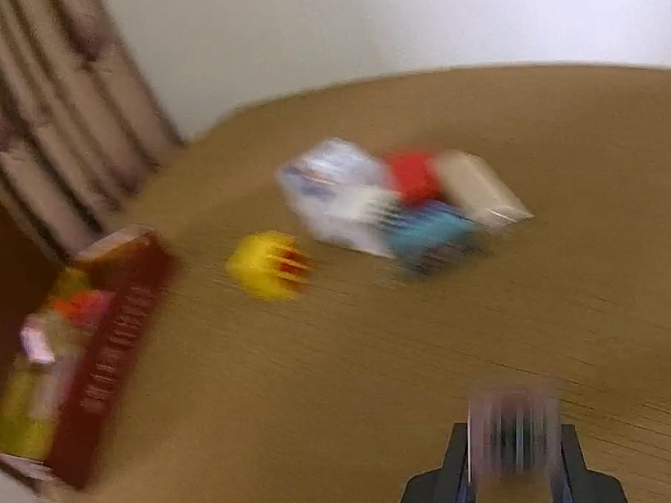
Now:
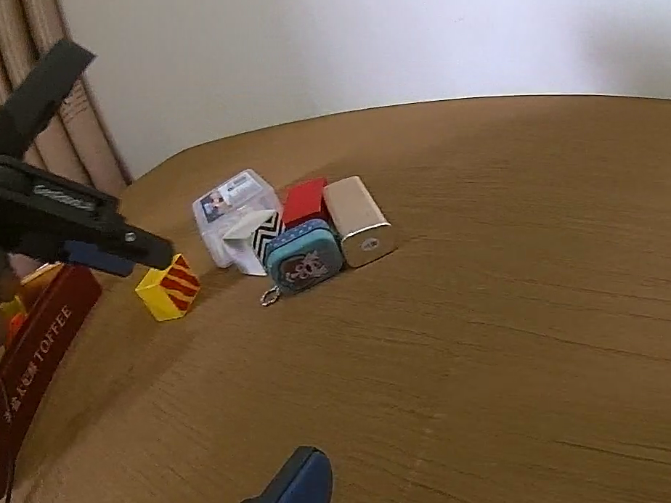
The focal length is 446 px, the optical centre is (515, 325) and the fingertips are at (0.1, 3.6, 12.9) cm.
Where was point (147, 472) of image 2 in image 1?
[273, 459]
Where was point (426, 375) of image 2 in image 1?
[583, 366]
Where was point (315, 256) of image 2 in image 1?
[452, 244]
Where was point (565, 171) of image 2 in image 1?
out of view
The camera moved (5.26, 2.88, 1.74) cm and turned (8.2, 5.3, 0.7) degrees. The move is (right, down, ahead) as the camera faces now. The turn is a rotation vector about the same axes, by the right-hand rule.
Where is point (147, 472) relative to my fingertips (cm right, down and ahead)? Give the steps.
In image 1: (273, 459)
Lens distortion: too large to triangulate
Depth: about 16.6 cm
Right of the camera: about -19.5 cm
Down from the camera: about 7.8 cm
From the fingertips = (right, down, depth) - fingertips = (-19.5, 7.8, 16.6) - (0.1, 3.6, 12.9) = (-19.6, 4.2, 3.7) cm
Between the fingers? no
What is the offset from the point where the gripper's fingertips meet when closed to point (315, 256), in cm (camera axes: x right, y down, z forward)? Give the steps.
In image 1: (452, 244)
Lens distortion: too large to triangulate
Depth: about 23.6 cm
Right of the camera: about -11.5 cm
Down from the camera: about -3.9 cm
From the fingertips = (right, down, depth) - fingertips = (-11.5, -3.9, 23.6) - (0.1, 3.6, 12.9) = (-11.6, -7.5, 10.7) cm
Between the fingers? no
